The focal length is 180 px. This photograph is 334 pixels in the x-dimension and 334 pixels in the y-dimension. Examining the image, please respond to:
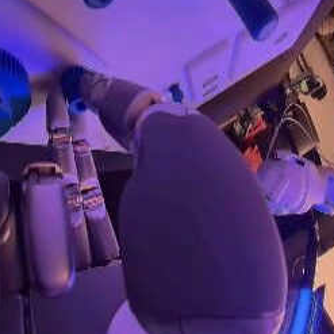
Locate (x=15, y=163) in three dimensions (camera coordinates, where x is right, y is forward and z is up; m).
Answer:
(-0.183, 0.171, 0.002)

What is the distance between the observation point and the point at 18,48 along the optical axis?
0.204 feet

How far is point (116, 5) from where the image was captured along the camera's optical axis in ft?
0.242

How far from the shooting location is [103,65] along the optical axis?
0.115 meters

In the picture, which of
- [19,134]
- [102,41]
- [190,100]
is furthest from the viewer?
[190,100]

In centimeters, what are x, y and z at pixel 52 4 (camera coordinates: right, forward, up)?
(-4.5, 5.4, 5.6)

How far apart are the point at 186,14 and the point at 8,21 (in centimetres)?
10.3

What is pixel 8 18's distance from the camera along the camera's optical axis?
4.7 cm

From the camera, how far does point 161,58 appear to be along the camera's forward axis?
0.144 m

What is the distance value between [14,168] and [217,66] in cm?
27.5

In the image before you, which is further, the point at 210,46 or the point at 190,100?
the point at 190,100

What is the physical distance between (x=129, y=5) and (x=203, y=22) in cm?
6.8

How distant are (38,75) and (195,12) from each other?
109 mm

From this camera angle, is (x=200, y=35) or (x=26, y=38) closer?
(x=26, y=38)

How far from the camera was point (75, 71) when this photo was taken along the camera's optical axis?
0.329 ft

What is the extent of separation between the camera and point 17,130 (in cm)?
12.0

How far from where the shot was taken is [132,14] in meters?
0.084

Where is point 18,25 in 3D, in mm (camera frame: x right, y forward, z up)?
(-64, 53, 52)

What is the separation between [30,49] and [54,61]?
0.019m

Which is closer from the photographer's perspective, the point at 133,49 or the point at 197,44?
the point at 133,49

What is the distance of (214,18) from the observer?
0.122m

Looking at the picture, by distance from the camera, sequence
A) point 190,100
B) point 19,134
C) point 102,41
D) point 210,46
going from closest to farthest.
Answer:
point 102,41 → point 19,134 → point 210,46 → point 190,100

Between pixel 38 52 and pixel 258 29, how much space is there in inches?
4.46
